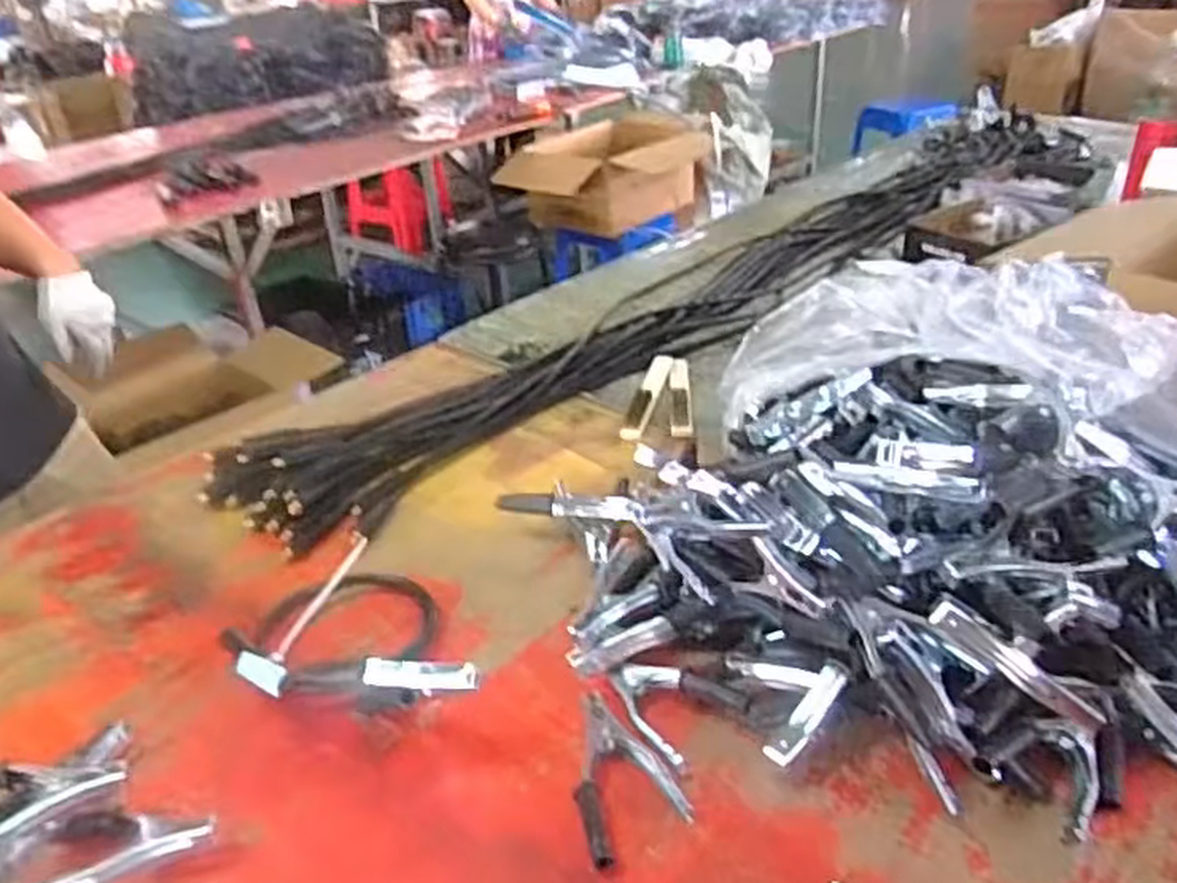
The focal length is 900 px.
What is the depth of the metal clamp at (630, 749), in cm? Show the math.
Edge pixels: (602, 693), (602, 872)
True span ~ 13.6 cm
Span in the image = 872 - 693 = 179 px
Distance from the camera = focal length * true span / span in the image = 900 * 13.6 / 179 = 68.4 cm
